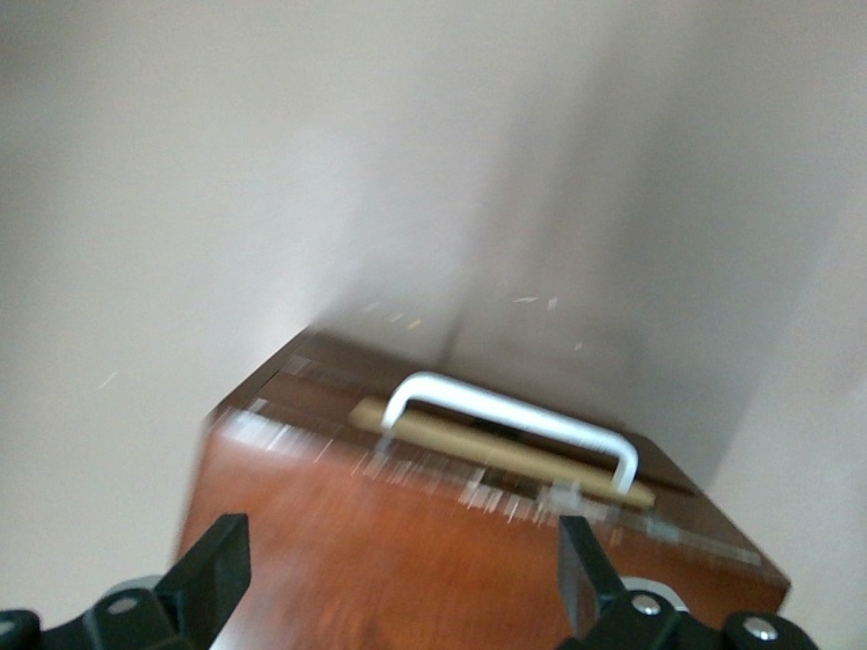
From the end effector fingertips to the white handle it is 0.165 metres.
